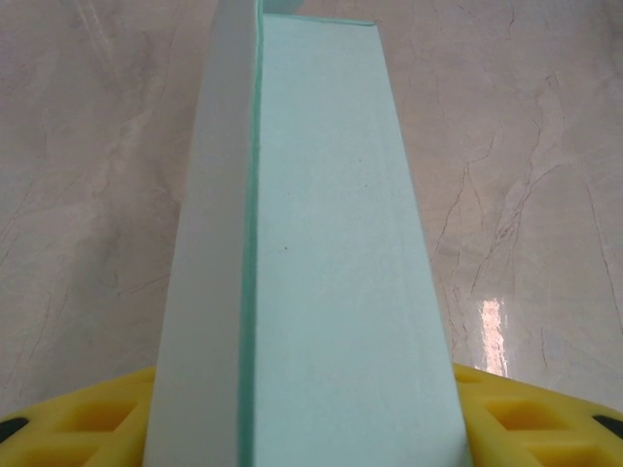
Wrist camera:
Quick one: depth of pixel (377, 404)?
Pixel (377, 404) has a depth from the camera of 2.4 in.

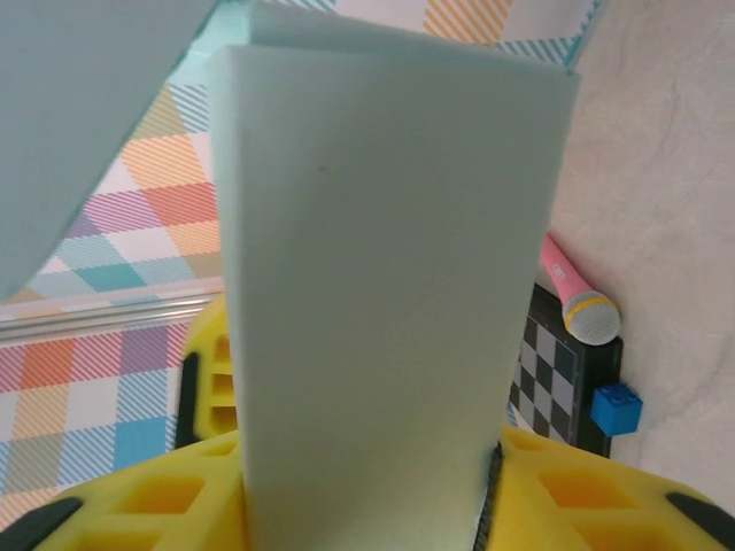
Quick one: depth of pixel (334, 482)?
Pixel (334, 482) has a depth from the camera of 2.8 in.

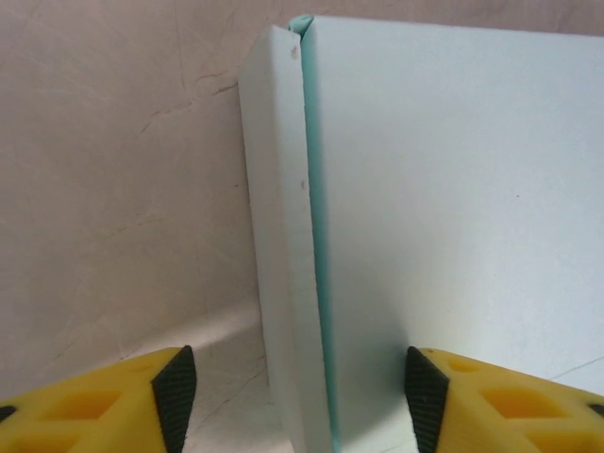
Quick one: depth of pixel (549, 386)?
Pixel (549, 386) has a depth from the camera of 2.7 in.

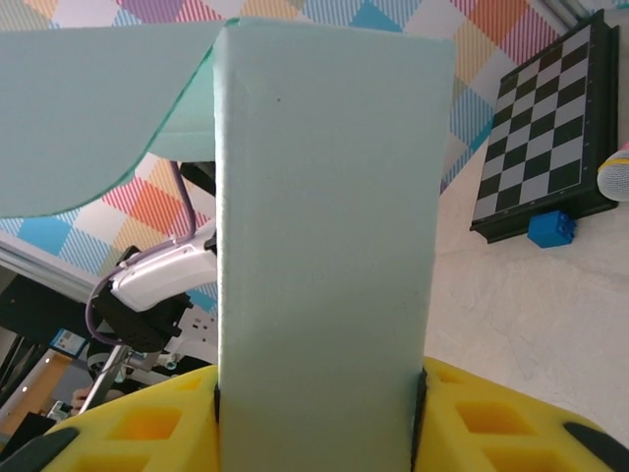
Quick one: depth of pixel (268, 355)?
Pixel (268, 355) has a depth from the camera of 2.9 in.

